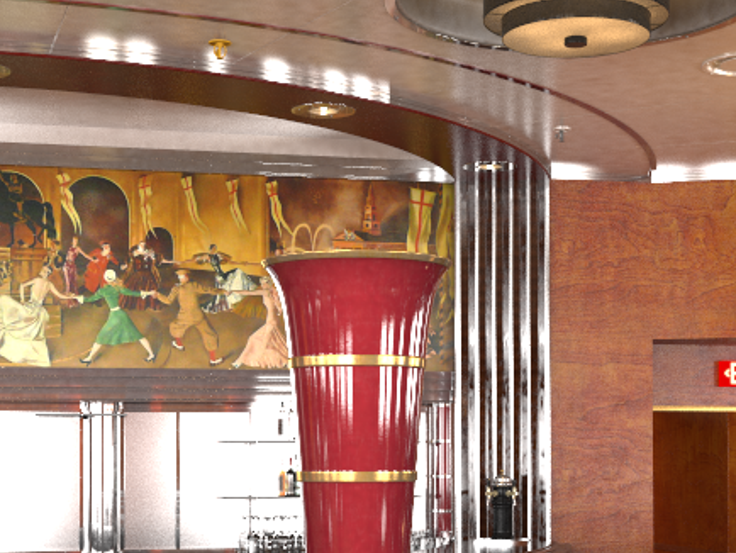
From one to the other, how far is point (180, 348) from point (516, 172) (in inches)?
100

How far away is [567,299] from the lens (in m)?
10.5

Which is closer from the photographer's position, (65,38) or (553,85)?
(65,38)

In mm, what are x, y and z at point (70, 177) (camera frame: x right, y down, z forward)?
(-1968, -645, 10150)

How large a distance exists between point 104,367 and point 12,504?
43.6 inches

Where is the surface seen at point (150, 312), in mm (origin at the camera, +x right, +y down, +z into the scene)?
(-1458, 250, 10151)

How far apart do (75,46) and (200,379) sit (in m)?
3.25

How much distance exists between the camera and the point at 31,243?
10.0 m

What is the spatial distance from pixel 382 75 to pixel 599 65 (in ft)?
3.67

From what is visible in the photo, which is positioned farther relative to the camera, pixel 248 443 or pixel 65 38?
pixel 248 443

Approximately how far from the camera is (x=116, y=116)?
983cm

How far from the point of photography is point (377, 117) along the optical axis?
864cm

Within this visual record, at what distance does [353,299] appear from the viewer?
2926 millimetres

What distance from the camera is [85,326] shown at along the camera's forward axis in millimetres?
10049

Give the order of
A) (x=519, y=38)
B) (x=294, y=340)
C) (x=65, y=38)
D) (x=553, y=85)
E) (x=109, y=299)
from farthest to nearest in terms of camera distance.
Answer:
(x=109, y=299) > (x=553, y=85) > (x=65, y=38) > (x=519, y=38) > (x=294, y=340)

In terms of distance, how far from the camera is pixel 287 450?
1044cm

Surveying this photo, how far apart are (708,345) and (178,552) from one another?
4169mm

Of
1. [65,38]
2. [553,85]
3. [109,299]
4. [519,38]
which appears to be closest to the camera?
[519,38]

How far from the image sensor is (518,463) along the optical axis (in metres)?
10.3

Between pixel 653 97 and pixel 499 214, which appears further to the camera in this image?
pixel 499 214

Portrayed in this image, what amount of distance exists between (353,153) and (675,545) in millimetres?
5948

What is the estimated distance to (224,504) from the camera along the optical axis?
10.3 m

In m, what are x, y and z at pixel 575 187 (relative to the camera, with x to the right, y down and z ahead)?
(1.45, -0.61, 10.58)
